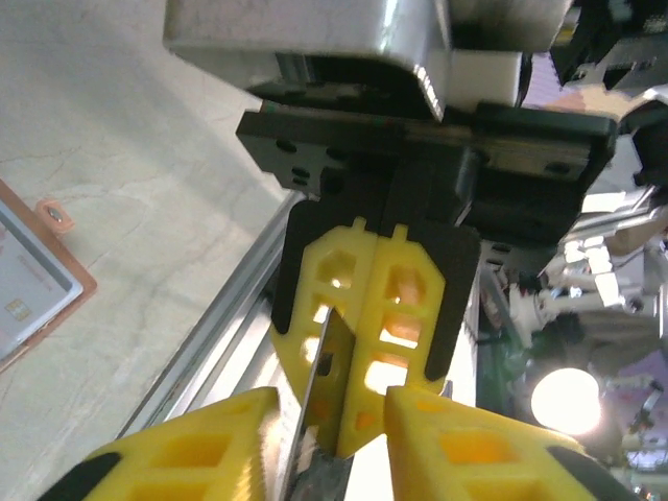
Am I right that the card holder at pixel (26, 282) is closer to the camera than the point at (251, 467), or not?
A: No
B: Yes
A: No
How far back from the point at (400, 382) is the point at (61, 241) along the optical axis?
A: 116 mm
B: 231 mm
C: 164 mm
C: 164 mm
I'm trying to figure out how much farther back the point at (31, 67) is than the point at (497, 232). Any idea?
A: 152 mm
B: 308 mm
A: 152 mm
What's the straight distance from the point at (31, 67) over to the point at (497, 232)?
A: 333 mm
B: 212 mm
A: 333 mm
I'm trying to figure out if the point at (348, 292) or the point at (639, 60) is closer to the camera. Which?
A: the point at (639, 60)
B: the point at (348, 292)
B: the point at (348, 292)
What's the as-the-crow-flies distance from the point at (251, 467) to the card holder at pixel (26, 282)?
A: 248 mm
B: 519 mm
A: 248 mm
